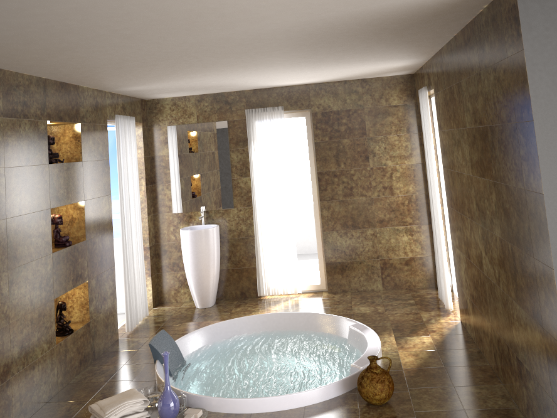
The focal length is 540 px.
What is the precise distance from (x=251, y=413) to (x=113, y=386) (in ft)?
4.84

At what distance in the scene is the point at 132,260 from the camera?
6.09 meters

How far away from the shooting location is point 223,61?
14.2 feet

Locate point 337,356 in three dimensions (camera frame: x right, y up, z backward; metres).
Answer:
(0.47, -1.13, -4.66)

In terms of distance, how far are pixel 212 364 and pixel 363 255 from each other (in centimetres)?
257

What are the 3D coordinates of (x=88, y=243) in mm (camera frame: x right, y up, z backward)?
(-1748, -299, -5185)

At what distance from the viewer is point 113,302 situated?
5.72 meters

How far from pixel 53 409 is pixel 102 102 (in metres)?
2.73

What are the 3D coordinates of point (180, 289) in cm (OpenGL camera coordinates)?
(-119, -94, -697)

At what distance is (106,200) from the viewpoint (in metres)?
5.56

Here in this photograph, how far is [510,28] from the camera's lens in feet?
8.96

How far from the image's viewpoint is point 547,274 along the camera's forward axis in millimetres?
2810

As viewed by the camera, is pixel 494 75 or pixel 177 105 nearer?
pixel 494 75

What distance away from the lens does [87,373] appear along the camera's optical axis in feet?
16.5

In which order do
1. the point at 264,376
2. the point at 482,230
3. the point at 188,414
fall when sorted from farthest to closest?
the point at 264,376 > the point at 482,230 > the point at 188,414

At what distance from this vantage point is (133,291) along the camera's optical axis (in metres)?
6.08

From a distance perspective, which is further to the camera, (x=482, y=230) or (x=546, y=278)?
(x=482, y=230)

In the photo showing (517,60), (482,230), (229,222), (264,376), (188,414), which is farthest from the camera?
(229,222)

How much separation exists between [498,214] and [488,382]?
1308 millimetres

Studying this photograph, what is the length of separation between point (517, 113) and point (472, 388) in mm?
2106

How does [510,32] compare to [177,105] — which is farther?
[177,105]

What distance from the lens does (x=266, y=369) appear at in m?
4.52

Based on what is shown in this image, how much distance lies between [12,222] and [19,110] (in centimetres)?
83
